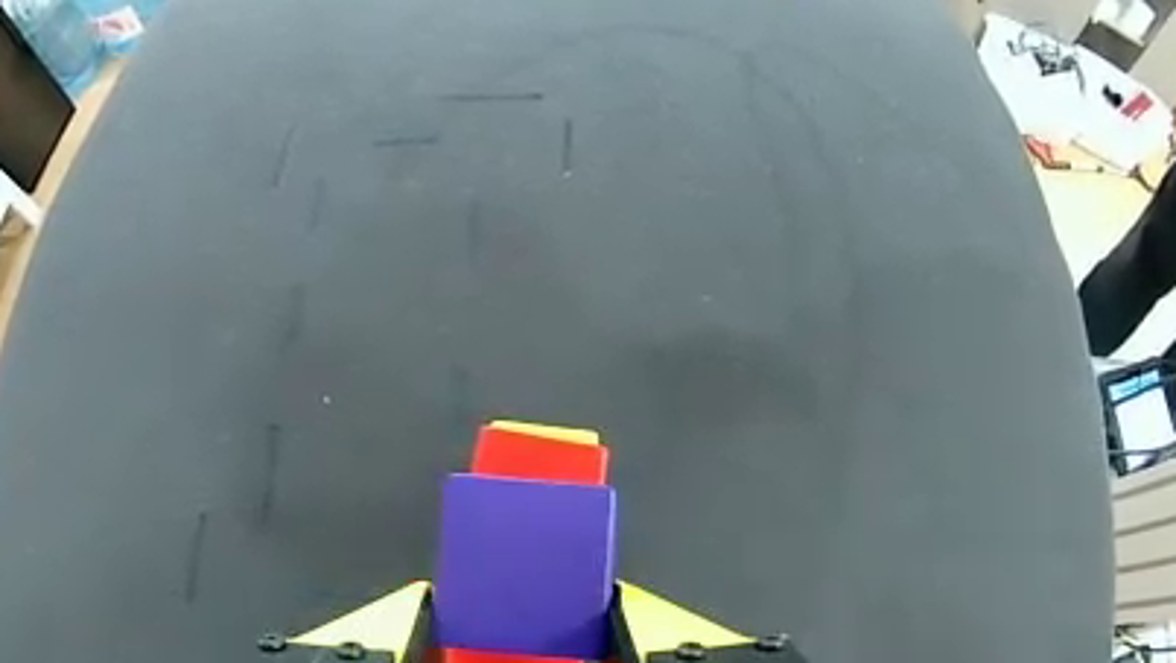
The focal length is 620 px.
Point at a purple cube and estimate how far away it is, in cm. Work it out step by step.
Pixel: (526, 547)
Edge pixels: (439, 559), (611, 574)
Span in pixels = √((611 − 439)² + (574 − 559)²) = 173 px
Physical span ≈ 2.9 cm
Depth = focal length × physical span ÷ span in pixels = 620 × 2.9 ÷ 173 = 10.4 cm
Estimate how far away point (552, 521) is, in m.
0.100
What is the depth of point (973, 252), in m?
0.289
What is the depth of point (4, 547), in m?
0.242
